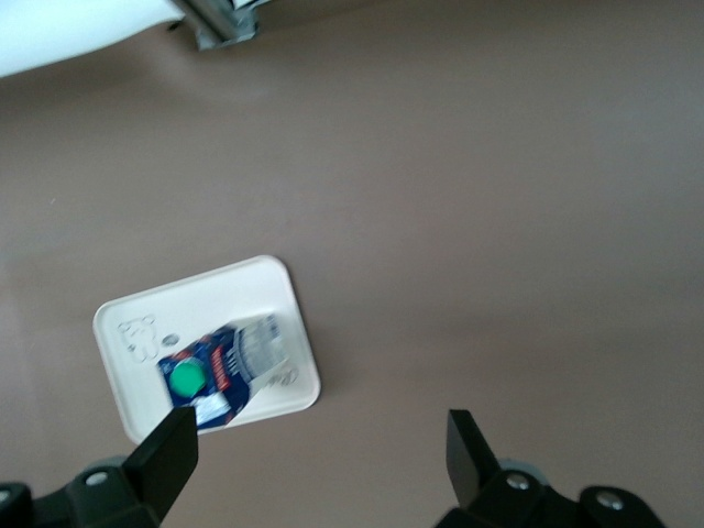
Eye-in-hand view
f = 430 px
(1) Looking at the picture, what's the actual width of the green cap?
Solution: I'd put it at 3.6 centimeters.
